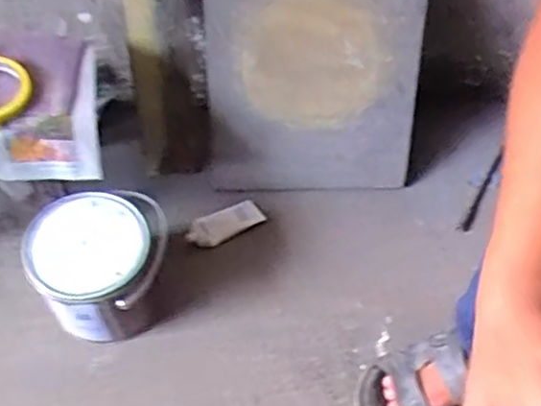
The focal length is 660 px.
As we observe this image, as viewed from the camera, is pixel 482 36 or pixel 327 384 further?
pixel 482 36

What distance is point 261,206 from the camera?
3.407 ft

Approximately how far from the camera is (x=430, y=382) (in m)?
0.862

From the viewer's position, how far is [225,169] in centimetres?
100.7

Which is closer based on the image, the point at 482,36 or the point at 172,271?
the point at 172,271

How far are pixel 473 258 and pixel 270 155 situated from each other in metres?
0.355

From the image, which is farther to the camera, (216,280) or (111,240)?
(216,280)

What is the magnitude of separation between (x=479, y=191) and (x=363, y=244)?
0.229m

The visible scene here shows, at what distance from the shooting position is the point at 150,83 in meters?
1.003

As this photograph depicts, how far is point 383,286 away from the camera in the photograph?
99.8 cm

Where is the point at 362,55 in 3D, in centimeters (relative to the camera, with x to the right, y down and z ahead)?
(13.3, -21.5, 94.9)

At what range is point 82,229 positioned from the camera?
34.27 inches

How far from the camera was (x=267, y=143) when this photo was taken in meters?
1.002

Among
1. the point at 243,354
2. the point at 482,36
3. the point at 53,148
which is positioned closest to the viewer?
the point at 53,148

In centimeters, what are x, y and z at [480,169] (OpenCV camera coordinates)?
(36.2, -5.8, 112.2)

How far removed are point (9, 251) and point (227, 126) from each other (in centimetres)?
40.0

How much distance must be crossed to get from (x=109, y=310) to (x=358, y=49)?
1.640ft

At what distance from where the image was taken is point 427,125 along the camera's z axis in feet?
3.722

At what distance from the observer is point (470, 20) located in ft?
3.543

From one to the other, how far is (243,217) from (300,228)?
0.306ft

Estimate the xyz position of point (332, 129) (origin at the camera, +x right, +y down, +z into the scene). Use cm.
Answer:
(9.5, -11.4, 100.6)

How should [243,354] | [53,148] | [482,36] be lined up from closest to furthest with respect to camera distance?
[53,148] → [243,354] → [482,36]

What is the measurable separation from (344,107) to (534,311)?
729 millimetres
